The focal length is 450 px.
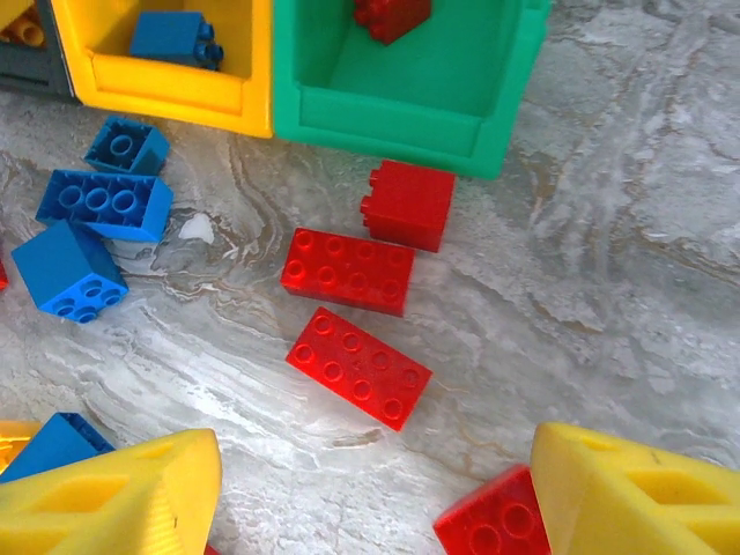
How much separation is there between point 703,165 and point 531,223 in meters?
0.10

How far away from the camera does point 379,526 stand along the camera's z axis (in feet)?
0.68

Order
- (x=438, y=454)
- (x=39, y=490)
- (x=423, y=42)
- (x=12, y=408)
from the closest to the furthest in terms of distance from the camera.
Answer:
(x=39, y=490), (x=438, y=454), (x=12, y=408), (x=423, y=42)

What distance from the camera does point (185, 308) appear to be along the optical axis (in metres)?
0.25

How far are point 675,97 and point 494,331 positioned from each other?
0.596ft

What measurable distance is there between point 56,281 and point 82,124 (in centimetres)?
12.7

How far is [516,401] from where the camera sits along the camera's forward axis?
0.719ft

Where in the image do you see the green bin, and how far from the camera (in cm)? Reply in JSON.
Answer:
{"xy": [405, 127], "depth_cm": 22.6}

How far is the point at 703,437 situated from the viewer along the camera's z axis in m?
0.21

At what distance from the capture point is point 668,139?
0.26 metres

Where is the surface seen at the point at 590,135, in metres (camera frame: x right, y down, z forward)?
(0.127, -0.083, 0.261)

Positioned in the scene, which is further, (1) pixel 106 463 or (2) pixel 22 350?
(2) pixel 22 350

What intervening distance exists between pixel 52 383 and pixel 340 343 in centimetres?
16.1

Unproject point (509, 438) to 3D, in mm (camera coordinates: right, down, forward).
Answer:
(66, 77, 214)

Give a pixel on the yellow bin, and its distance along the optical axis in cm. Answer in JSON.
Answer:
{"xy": [174, 98], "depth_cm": 24.6}

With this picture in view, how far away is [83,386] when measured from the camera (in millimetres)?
238

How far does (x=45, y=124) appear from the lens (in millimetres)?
294

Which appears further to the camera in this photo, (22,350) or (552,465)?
(22,350)

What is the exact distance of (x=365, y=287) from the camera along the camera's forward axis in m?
0.22

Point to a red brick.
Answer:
(391, 14)
